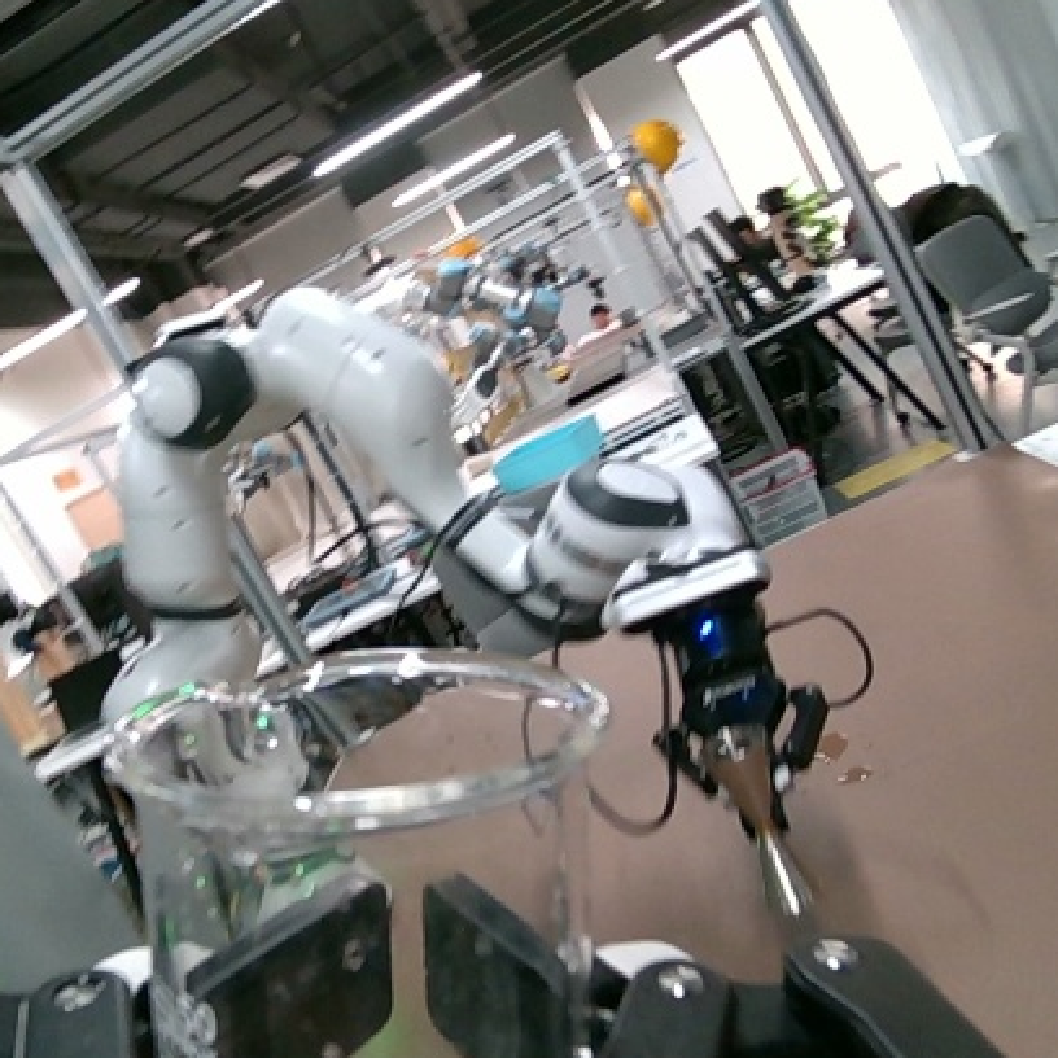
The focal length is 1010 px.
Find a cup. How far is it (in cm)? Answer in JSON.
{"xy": [366, 820], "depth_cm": 9.1}
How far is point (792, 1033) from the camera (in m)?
0.103
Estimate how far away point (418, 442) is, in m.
0.917
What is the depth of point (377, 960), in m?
0.092
